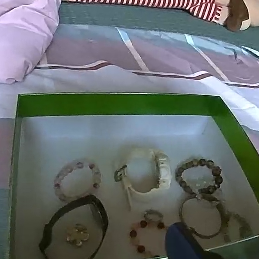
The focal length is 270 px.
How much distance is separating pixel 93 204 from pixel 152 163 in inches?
3.71

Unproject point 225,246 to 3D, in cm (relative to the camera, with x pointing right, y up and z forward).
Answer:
(8.8, -9.6, 20.5)

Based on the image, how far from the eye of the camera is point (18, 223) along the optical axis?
0.246m

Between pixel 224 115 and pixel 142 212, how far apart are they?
0.177 m

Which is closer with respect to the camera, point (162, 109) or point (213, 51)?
point (162, 109)

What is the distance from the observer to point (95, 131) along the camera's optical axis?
35.2 centimetres

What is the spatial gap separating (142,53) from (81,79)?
18.6cm

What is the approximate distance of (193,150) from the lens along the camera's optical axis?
1.250 feet

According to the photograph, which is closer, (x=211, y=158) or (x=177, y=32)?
(x=211, y=158)

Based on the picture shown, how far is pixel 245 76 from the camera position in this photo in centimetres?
62.1

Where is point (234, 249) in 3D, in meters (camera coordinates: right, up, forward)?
(0.105, -0.106, 0.221)

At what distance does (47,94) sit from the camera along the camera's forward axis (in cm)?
29.9

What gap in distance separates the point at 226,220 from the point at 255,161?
0.079 metres

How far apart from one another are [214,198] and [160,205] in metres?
0.077

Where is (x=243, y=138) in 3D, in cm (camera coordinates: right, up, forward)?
(14.8, -0.8, 32.3)

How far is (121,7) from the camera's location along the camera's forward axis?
0.825m

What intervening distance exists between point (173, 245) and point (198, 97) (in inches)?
11.16

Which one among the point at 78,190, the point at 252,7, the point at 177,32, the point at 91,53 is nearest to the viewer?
the point at 78,190

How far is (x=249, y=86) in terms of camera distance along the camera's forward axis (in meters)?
0.587

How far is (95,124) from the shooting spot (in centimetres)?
34.5

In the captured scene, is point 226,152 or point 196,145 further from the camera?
point 196,145

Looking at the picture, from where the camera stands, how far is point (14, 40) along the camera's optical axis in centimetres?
40.2

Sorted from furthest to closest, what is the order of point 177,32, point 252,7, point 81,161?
point 252,7 > point 177,32 > point 81,161
